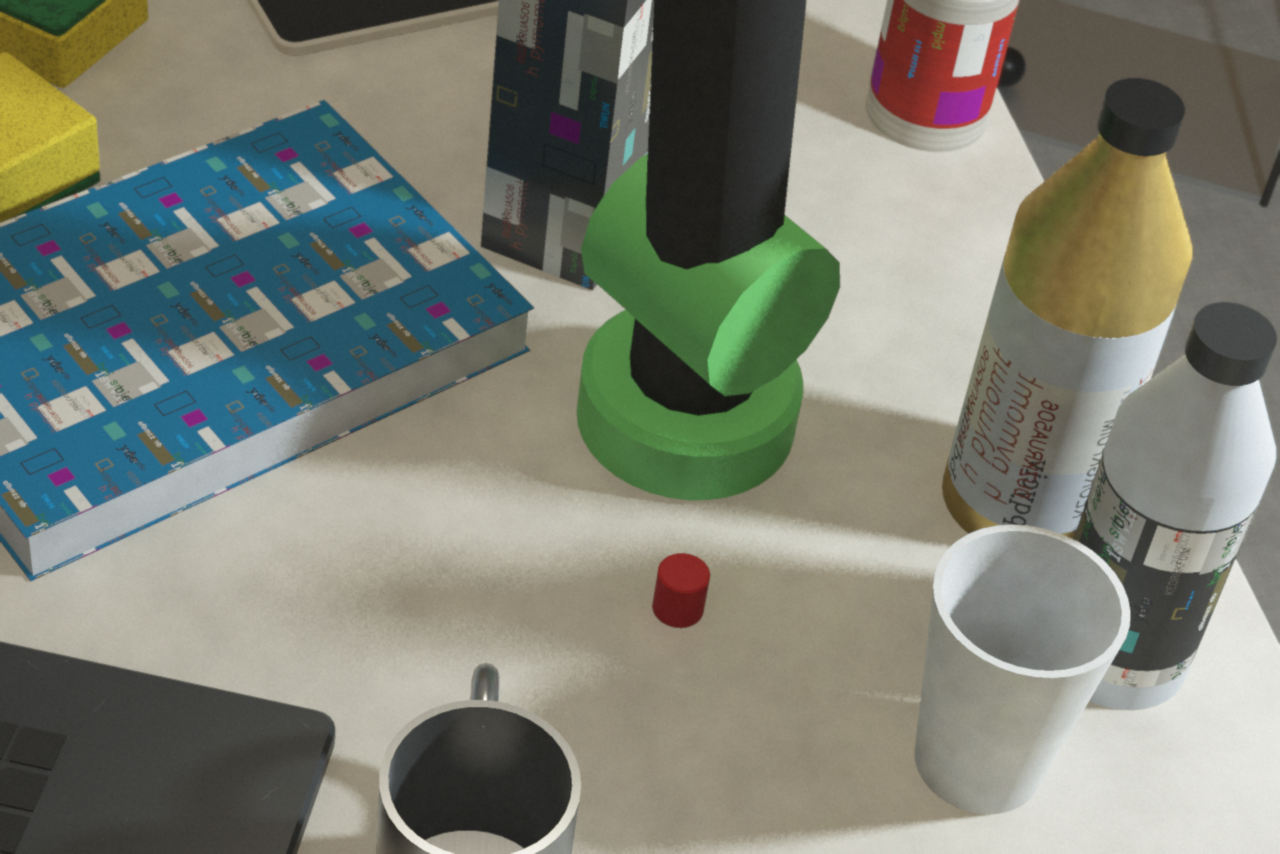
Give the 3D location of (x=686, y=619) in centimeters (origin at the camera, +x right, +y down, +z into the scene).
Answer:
(1.9, 7.7, 100.3)

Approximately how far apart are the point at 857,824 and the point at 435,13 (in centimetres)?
51.1

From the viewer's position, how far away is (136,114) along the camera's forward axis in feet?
3.920

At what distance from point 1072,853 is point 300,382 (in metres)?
0.369

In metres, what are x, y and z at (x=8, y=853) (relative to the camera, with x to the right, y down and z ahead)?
(-0.225, 0.152, 0.888)

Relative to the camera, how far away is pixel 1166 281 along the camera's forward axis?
95.1 centimetres

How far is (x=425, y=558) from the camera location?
3.344 feet

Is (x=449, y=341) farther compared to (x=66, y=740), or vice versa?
(x=449, y=341)

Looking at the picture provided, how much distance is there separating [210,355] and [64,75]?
222 mm

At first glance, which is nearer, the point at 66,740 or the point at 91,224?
the point at 66,740

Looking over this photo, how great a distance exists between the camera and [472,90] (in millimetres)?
1233

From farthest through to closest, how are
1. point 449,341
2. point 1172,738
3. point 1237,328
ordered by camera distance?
point 449,341 > point 1172,738 > point 1237,328

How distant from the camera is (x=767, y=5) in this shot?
0.883 metres

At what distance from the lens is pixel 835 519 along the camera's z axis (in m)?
1.057

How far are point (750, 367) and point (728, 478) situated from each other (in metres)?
0.058

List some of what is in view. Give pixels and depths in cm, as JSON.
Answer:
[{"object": "book", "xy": [223, 328], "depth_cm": 106.2}, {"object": "mug", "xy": [478, 780], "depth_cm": 90.2}]

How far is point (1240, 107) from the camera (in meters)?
2.669

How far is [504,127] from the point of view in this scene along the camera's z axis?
1.098 metres
